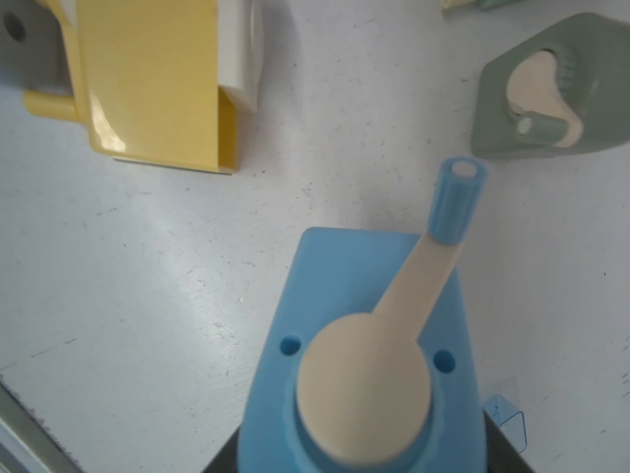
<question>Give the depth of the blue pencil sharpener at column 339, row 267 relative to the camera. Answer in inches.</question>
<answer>3 inches</answer>
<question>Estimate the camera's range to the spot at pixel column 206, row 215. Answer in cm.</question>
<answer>18 centimetres</answer>
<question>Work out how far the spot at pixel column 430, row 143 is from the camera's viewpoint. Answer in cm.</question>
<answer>20 centimetres</answer>
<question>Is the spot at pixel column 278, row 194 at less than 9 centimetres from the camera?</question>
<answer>no</answer>
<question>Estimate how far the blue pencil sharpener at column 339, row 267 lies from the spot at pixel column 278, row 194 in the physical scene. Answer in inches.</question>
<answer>4 inches</answer>
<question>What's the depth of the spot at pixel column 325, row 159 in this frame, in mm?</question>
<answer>186 millimetres</answer>
